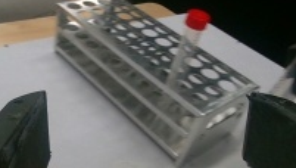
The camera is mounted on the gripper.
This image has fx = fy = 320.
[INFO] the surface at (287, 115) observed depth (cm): 8.8
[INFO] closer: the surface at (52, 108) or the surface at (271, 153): surface at (271, 153)
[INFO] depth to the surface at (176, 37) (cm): 40.5
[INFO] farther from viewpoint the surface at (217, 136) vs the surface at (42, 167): surface at (217, 136)
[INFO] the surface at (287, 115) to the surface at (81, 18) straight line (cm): 33.4
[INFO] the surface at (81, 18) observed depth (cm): 38.9
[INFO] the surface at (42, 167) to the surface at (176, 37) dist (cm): 33.1
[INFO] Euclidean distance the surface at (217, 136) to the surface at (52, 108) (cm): 18.5
